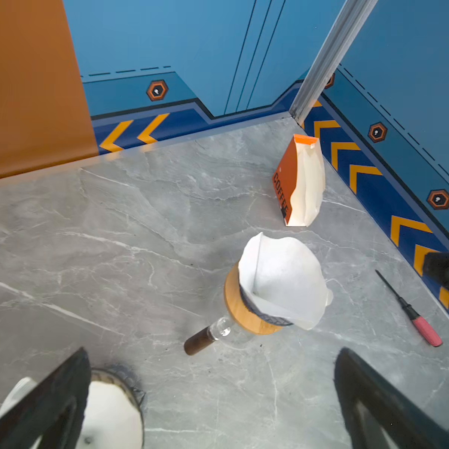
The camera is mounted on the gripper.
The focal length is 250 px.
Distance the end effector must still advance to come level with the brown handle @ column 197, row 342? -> 18.2 cm
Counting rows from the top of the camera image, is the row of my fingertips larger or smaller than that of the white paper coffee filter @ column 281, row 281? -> larger
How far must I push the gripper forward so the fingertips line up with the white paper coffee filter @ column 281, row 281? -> 20.1 cm
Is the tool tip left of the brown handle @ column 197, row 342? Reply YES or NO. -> NO
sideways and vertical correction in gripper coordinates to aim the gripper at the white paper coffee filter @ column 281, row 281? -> right by 9.3 cm, then down by 13.0 cm
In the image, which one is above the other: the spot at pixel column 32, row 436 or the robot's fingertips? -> the robot's fingertips
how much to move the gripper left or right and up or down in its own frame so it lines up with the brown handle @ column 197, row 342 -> left by 2.1 cm, then down by 21.3 cm
